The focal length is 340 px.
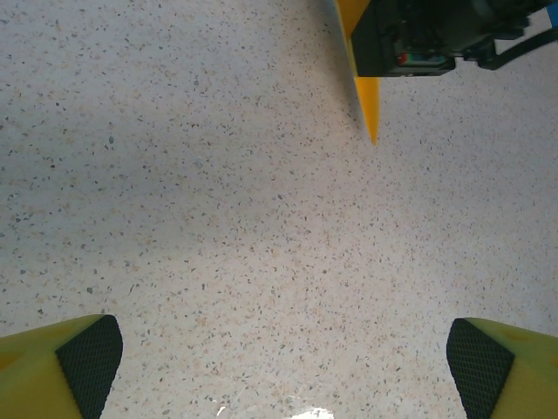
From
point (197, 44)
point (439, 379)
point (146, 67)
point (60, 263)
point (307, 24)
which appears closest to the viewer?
point (60, 263)

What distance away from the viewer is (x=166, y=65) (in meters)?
0.275

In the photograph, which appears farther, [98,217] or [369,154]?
[369,154]

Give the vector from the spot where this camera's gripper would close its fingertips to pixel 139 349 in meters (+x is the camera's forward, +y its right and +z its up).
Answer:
(0.127, -0.092, -0.058)

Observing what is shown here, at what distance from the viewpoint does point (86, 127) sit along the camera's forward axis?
23.9cm

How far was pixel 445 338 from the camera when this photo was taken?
0.330m

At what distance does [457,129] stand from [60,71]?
1.365 ft

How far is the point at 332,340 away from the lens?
27.9cm

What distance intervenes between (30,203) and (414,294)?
1.057ft

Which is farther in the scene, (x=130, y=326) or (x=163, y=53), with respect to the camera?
(x=163, y=53)

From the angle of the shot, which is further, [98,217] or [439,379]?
[439,379]

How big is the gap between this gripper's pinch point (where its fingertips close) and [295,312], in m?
0.185

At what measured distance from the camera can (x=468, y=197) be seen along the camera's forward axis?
0.395 metres

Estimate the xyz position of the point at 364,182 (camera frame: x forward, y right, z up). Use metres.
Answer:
(0.334, 0.084, 0.026)

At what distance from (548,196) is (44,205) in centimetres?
58.6

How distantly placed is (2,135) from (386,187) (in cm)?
31.6

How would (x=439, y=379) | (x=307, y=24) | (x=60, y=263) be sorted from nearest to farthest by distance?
(x=60, y=263) < (x=439, y=379) < (x=307, y=24)

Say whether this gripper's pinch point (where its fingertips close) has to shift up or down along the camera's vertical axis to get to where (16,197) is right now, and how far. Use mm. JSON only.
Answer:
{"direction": "up", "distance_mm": 41}

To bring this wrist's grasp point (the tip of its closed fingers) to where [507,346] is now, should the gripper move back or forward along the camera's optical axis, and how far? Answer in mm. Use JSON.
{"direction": "back", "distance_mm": 23}

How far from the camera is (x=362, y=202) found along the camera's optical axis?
12.85 inches

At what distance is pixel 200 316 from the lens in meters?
0.241

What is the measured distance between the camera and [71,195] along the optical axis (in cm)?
22.5

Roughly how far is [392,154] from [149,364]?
295 mm

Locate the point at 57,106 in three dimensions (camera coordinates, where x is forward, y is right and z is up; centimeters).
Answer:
(23.4, -15.4, 7.1)

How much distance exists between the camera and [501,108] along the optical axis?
47.1 cm

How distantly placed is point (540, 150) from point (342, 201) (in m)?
0.374

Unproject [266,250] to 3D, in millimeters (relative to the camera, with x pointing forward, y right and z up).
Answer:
(274, -10, -34)
